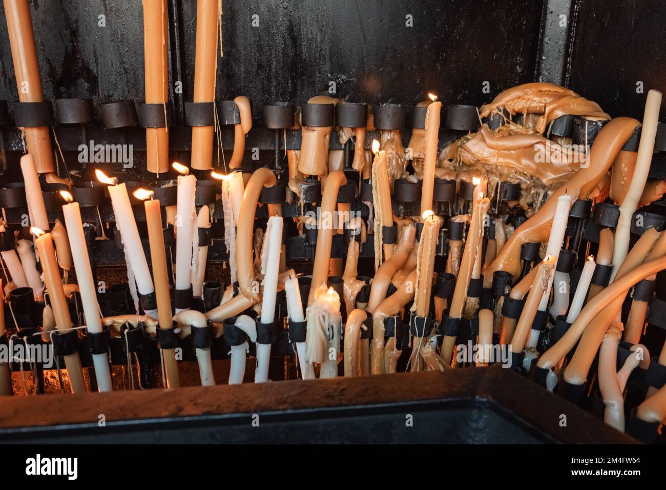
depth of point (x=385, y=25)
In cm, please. 125.6 cm.
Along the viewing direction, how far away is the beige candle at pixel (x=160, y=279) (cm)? 107.4 cm.
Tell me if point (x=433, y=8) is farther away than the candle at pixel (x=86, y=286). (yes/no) Yes.
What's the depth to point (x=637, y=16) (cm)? 119.1 cm.
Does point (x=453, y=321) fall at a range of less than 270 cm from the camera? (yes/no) Yes.
